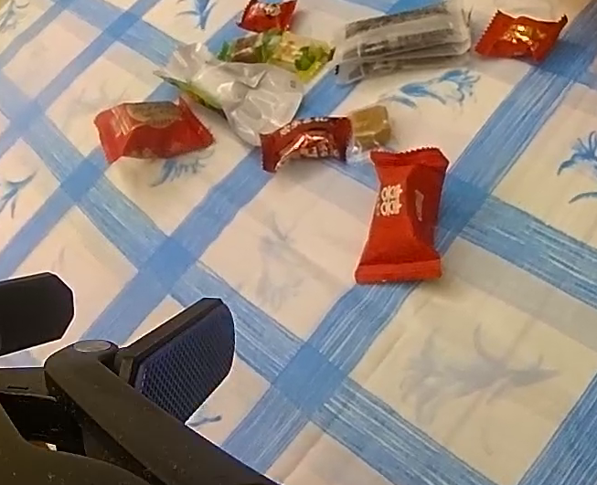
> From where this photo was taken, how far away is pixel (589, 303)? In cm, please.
around 27.9 cm
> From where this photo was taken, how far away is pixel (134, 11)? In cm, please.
around 55.6 cm
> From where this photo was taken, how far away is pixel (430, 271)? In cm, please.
around 30.6 cm
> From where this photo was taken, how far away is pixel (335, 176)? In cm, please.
around 37.4 cm
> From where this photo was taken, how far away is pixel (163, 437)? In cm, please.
around 7.5 cm
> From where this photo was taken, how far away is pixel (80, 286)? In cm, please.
around 40.8 cm
